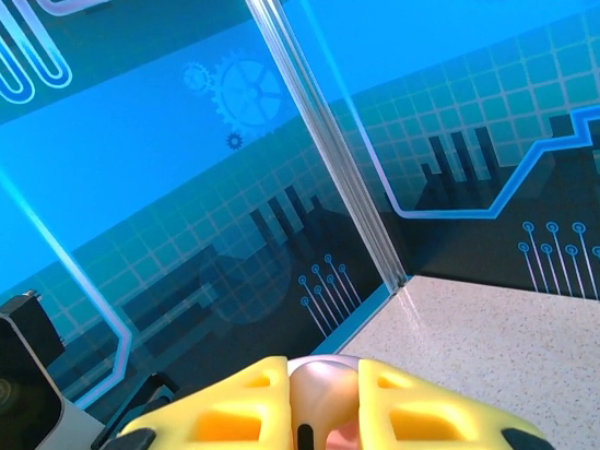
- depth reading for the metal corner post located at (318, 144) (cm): 85.6
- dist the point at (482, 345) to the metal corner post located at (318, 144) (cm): 47.4
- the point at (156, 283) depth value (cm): 70.1
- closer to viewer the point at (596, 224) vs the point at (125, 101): point at (596, 224)
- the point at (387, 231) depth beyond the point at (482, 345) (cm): 27.0
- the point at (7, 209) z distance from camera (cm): 59.4
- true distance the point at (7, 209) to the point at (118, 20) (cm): 32.4
